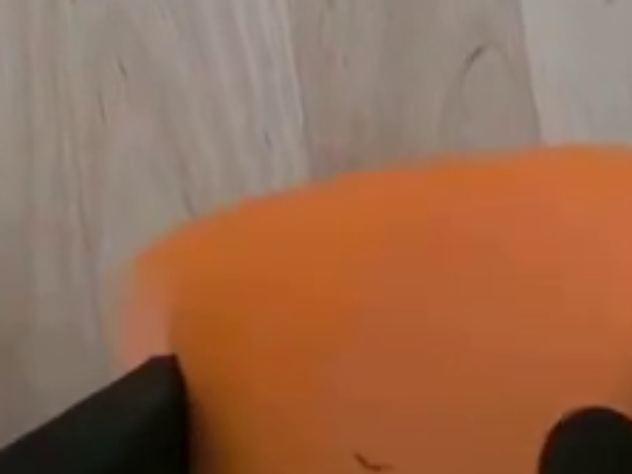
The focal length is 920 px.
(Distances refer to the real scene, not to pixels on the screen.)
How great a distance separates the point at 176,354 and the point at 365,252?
0.079 ft

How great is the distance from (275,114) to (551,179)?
0.087 meters

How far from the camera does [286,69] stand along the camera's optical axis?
185mm

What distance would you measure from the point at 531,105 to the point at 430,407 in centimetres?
10.2

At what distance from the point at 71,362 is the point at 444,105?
0.299 ft

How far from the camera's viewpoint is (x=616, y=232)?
10.5 cm

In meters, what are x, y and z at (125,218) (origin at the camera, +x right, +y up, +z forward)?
(-0.038, 0.004, 0.184)

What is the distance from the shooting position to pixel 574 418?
101mm

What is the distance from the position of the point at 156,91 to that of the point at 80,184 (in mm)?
24

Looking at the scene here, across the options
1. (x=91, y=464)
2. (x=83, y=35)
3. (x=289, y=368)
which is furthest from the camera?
(x=83, y=35)

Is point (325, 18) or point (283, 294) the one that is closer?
point (283, 294)

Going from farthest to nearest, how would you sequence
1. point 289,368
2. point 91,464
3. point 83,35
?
point 83,35 > point 289,368 > point 91,464

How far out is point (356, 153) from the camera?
0.606 ft

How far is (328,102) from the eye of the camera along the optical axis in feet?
0.606

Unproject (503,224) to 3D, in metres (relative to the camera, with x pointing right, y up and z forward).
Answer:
(0.022, 0.001, 0.104)

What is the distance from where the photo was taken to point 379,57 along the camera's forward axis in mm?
185

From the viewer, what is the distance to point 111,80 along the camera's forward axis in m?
0.184

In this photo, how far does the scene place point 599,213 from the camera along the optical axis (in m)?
0.106

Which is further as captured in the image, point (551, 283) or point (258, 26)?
point (258, 26)

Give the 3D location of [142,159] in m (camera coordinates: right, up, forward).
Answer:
(-0.035, 0.016, 0.184)

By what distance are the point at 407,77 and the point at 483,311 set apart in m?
0.093

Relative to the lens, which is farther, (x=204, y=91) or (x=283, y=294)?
(x=204, y=91)

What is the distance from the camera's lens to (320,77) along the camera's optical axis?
0.185m
